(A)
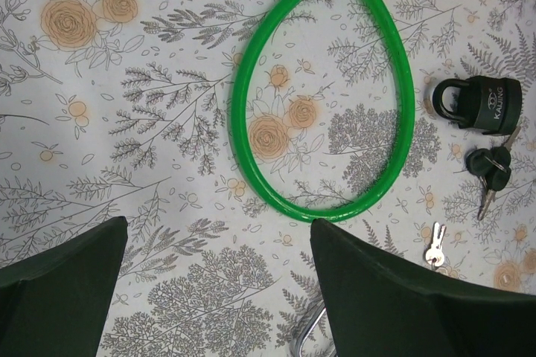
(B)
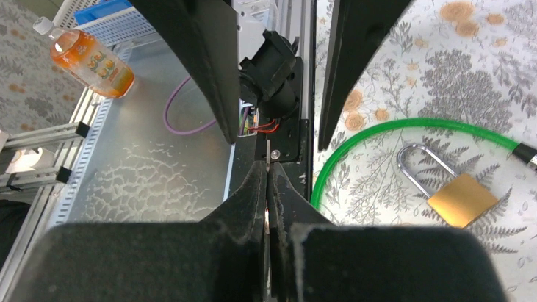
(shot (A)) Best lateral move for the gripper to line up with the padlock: right.
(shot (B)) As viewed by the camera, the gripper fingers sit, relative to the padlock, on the left.
